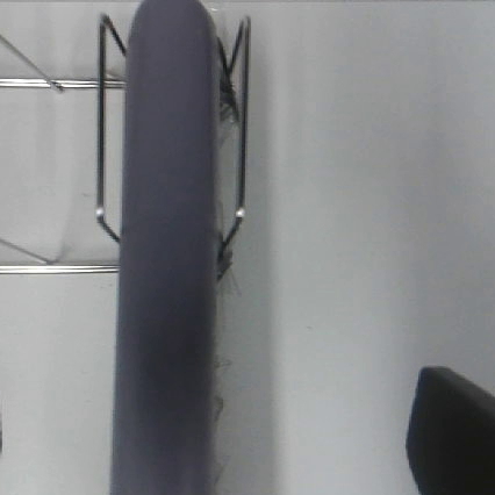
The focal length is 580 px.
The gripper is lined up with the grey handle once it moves 1.0 cm to the left and 0.8 cm up.
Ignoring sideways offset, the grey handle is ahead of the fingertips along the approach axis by 4.1 cm.
